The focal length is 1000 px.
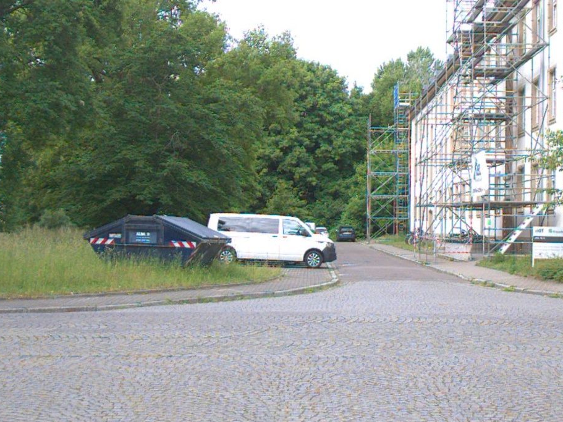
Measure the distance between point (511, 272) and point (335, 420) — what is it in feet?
82.2

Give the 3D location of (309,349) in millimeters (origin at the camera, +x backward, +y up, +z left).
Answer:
(-12314, -1632, -343)

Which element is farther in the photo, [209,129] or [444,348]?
[209,129]

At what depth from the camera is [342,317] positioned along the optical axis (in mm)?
15919

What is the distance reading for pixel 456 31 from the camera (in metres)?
48.0

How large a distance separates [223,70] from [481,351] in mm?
54268

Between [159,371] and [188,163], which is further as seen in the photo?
[188,163]

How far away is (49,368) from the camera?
1068cm

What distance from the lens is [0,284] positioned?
21.8 m

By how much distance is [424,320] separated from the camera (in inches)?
619

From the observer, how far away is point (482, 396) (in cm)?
885

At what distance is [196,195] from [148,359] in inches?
1911

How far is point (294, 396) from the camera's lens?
8.89 m

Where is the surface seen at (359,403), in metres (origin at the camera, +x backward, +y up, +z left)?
(-8.59, -1.59, -0.68)

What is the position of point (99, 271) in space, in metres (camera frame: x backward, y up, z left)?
(-23.80, -1.37, 4.28)

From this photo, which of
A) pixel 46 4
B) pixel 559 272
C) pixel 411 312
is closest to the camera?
pixel 411 312

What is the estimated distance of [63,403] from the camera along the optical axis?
28.2ft

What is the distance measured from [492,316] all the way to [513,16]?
34655mm

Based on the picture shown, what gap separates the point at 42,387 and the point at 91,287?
13124 mm

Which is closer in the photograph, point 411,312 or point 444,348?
point 444,348

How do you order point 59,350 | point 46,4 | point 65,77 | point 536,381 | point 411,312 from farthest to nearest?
point 65,77 → point 46,4 → point 411,312 → point 59,350 → point 536,381

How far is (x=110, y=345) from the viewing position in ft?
41.8

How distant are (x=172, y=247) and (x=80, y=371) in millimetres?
15372
